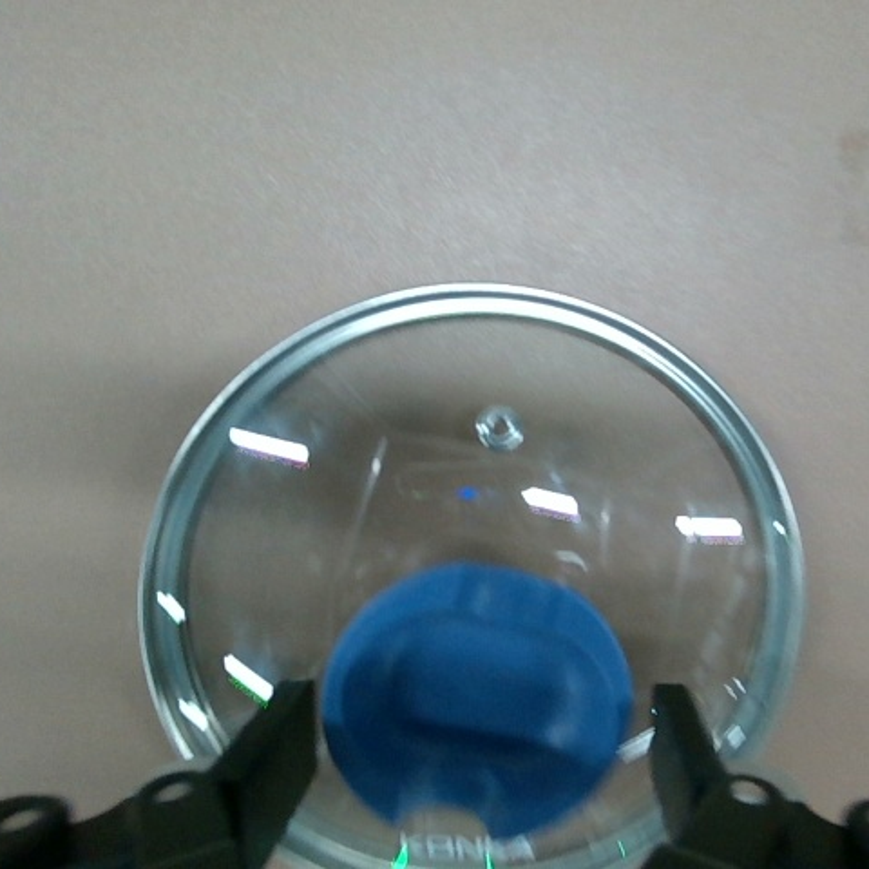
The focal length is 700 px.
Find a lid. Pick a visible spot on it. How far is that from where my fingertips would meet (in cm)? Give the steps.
Where the fingertips would meet: pixel (484, 707), depth ≈ 16.4 cm
Lid: pixel (473, 507), depth ≈ 18.1 cm
Ahead = object depth - fingertip depth = 18.1 - 16.4 = 1.7 cm
Right of the fingertips ≈ -0.4 cm
Down from the fingertips ≈ -4.5 cm
Straight-line distance = √(ahead² + right² + down²) = √(1.7² + (-0.4)² + (-4.5)²) = 4.8 cm
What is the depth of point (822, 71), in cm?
17.4
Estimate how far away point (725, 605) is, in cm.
18.9
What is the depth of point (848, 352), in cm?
18.4
